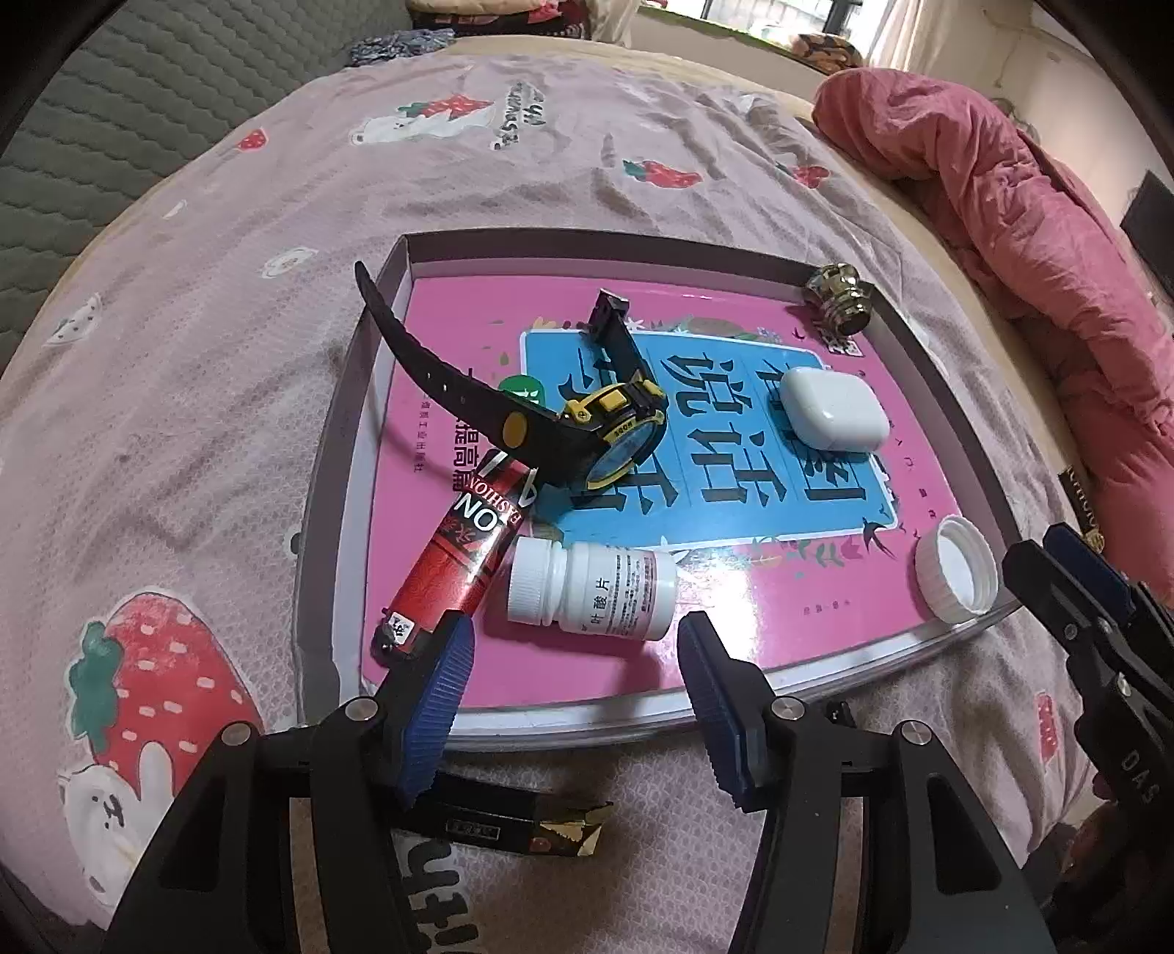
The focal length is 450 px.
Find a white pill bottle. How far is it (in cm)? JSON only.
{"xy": [591, 591], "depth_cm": 12.0}
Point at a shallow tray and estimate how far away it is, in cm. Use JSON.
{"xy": [352, 412], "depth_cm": 14.8}
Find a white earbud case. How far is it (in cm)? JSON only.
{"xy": [832, 408], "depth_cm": 17.9}
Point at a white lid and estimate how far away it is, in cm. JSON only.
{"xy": [957, 569], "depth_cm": 16.1}
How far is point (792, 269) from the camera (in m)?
0.23
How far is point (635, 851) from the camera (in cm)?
11.8
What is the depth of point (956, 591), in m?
0.14
